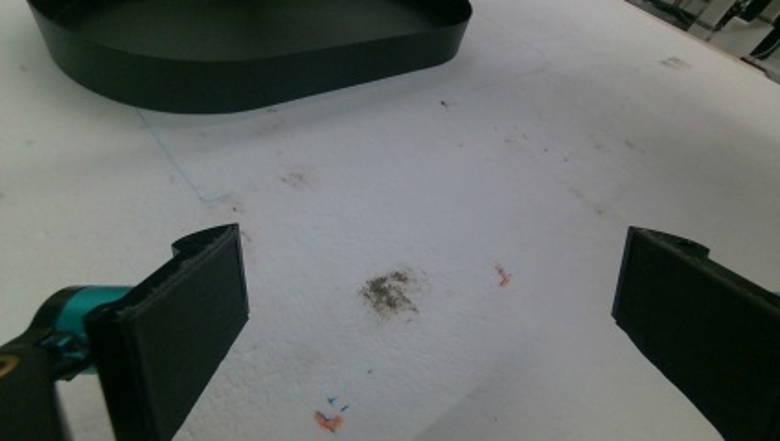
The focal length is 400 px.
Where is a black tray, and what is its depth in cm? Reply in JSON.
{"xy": [247, 65], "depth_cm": 20.0}
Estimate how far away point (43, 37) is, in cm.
20.1
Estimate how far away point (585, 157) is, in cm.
27.0
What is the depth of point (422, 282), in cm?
17.3
